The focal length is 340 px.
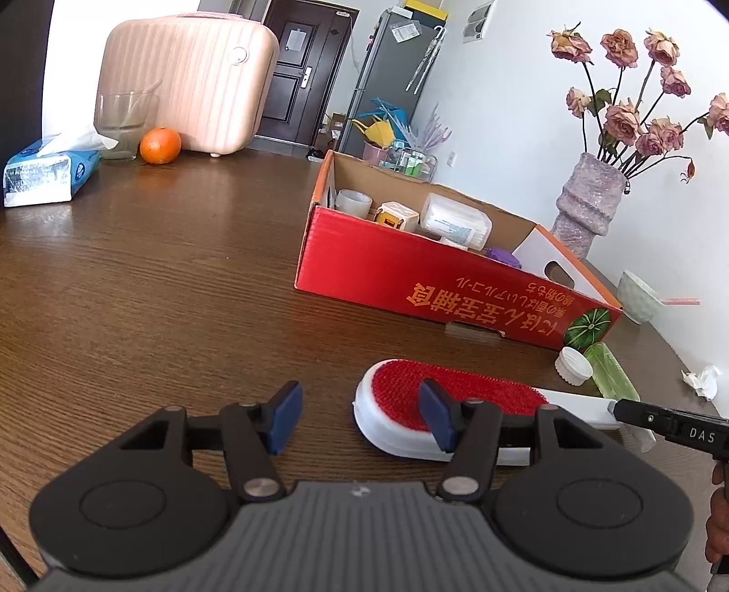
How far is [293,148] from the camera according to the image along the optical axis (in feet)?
13.13

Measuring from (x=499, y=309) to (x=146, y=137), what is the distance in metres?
0.49

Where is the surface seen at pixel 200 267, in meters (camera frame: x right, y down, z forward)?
(-0.126, -0.028, 0.243)

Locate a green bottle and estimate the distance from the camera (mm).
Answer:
(610,371), 264 mm

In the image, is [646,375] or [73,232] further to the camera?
[646,375]

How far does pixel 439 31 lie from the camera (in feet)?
7.29

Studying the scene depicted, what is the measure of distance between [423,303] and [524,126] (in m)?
1.36

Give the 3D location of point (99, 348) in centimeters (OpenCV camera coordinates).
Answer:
(-15.2, 2.5, 15.2)

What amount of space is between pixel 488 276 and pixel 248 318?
6.99 inches

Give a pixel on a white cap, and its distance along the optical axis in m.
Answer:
(572, 364), 0.269 m

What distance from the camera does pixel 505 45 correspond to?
4.325 ft

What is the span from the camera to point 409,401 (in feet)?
0.51

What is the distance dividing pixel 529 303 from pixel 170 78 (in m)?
0.57

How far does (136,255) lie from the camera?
9.01 inches

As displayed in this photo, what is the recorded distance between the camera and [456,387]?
16.9 centimetres

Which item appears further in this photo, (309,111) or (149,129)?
(309,111)

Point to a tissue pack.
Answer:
[45, 169]

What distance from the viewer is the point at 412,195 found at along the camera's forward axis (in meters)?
0.43

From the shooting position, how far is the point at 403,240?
230 mm

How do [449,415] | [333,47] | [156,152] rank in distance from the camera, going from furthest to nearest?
[333,47]
[156,152]
[449,415]

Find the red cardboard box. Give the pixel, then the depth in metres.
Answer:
(409,278), 0.250 metres
